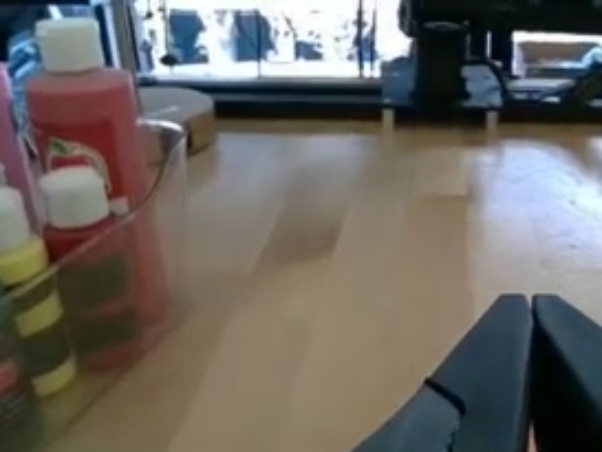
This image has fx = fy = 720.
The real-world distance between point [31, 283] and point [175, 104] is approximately 403 millimeters.
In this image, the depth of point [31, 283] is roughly 326 millimeters.
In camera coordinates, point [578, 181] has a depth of 573 millimeters.
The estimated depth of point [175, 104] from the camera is 704 millimeters.
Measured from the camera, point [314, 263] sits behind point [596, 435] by 417 millimeters.
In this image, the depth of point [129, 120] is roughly 392 millimeters.
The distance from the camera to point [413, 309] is 422 millimeters.
